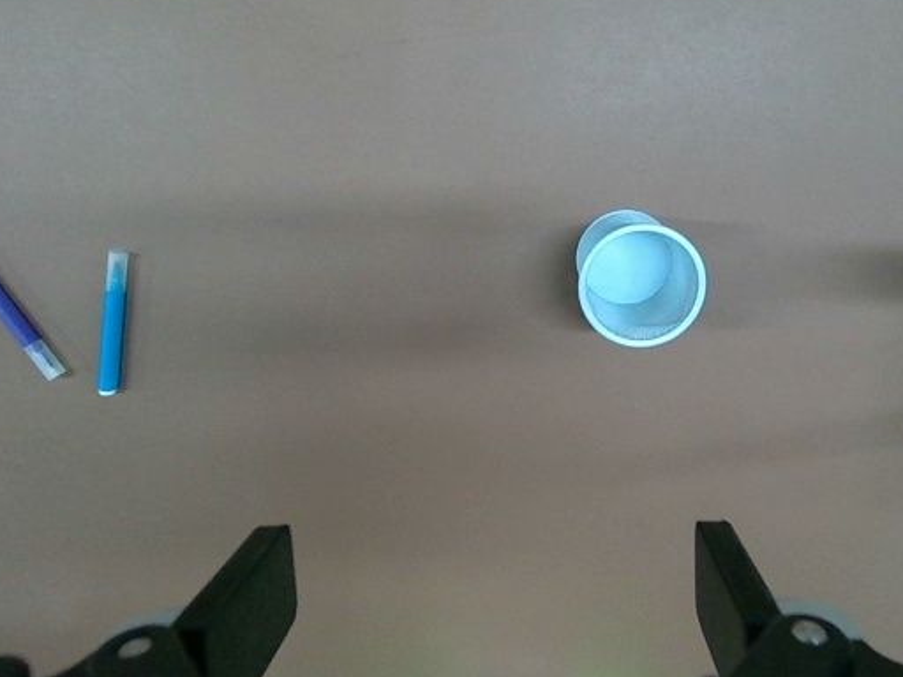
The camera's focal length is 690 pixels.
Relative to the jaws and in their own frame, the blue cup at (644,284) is 0.10 metres right, 0.01 metres up and 0.42 metres forward.
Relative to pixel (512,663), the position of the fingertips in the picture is higher.
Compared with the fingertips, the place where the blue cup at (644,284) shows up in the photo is higher.
